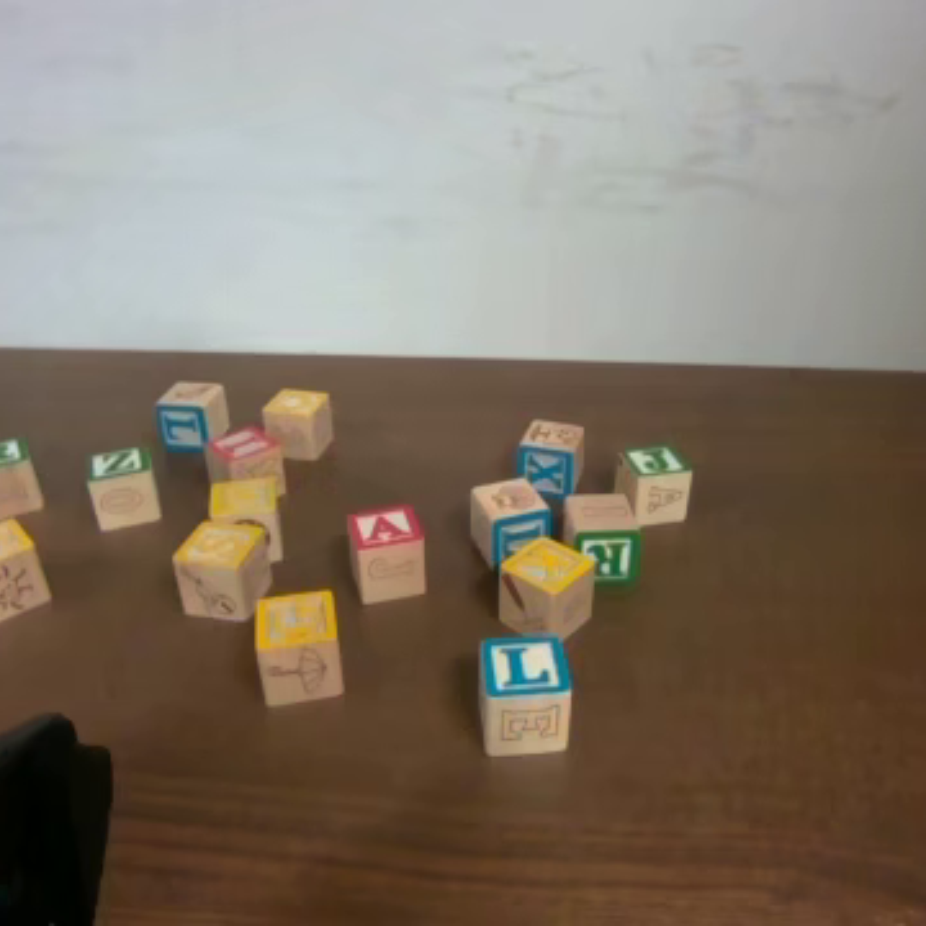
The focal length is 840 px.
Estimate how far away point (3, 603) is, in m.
0.364
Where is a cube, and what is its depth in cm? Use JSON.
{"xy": [520, 659], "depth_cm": 30.4}
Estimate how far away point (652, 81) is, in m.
0.530
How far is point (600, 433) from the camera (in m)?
0.530
